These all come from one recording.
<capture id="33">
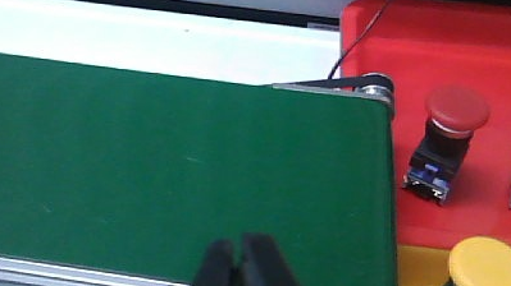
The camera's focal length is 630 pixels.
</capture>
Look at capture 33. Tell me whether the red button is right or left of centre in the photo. Right.
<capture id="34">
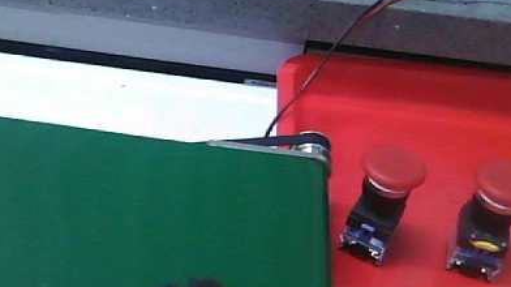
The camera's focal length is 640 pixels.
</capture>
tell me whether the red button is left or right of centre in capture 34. Right.
